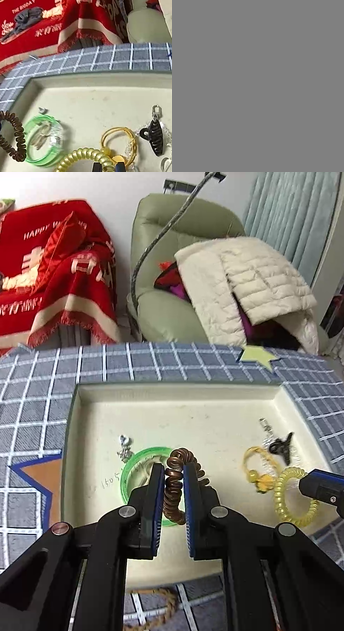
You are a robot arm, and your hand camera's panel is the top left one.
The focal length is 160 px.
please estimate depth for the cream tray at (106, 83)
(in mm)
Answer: The camera is 272 mm from the cream tray at (106, 83).
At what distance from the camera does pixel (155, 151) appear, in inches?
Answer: Depth: 6.4 in.
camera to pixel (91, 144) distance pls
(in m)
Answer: 0.203 m.
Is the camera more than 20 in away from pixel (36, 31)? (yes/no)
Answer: yes
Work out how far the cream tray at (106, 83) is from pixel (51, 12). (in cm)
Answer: Straight line: 123.1 cm.
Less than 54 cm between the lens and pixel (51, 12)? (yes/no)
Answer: no
